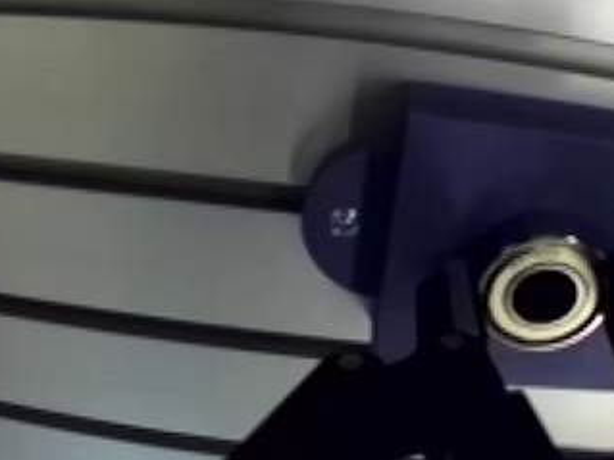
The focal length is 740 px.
(1) Is the spot at pixel (255, 337) further away from the camera than the spot at pixel (380, 297)?
Solution: Yes.
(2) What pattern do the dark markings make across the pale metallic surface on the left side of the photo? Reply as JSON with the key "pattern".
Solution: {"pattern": "stripes"}
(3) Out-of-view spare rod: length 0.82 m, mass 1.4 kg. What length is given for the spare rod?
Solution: The spare rod's length is given as 0.82 m.
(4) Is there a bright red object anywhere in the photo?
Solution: No, there isn't.
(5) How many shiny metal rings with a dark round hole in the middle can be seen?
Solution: Just one.
(6) How distant is the spot at pixel (297, 6) from the dark blue housing at (545, 172)? Answer in centimeters. Digits only.
Solution: 7.4
(7) How far into the scene is the bearing at (549, 291), counting from the camera? Answer in centimeters. Digits only.
Solution: 17.2
(8) How far back from the lens is the dark blue housing at (545, 172)? Answer in centimeters. Digits only.
Solution: 16.4
